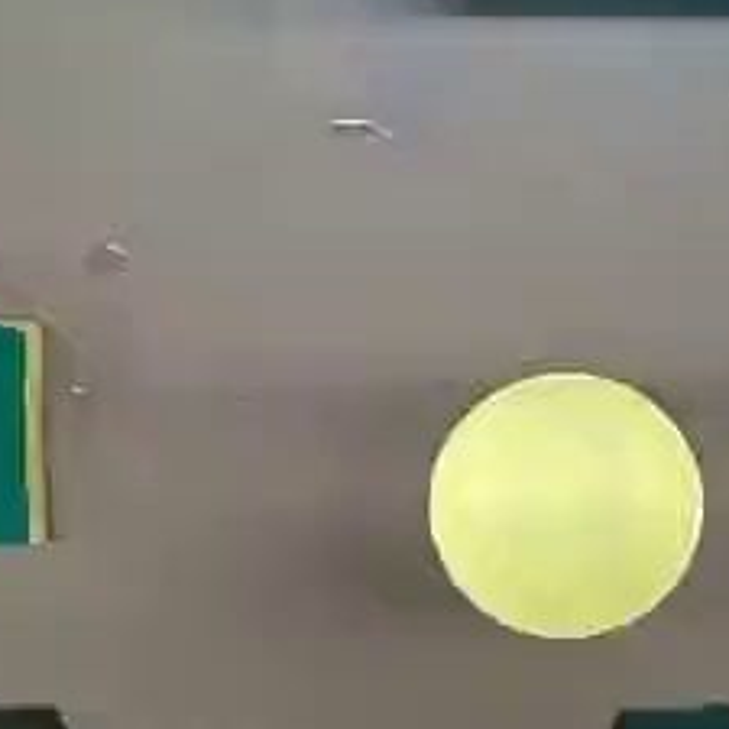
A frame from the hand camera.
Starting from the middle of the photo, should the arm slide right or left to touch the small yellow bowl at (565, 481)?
right
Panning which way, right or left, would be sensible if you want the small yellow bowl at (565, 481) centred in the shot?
right
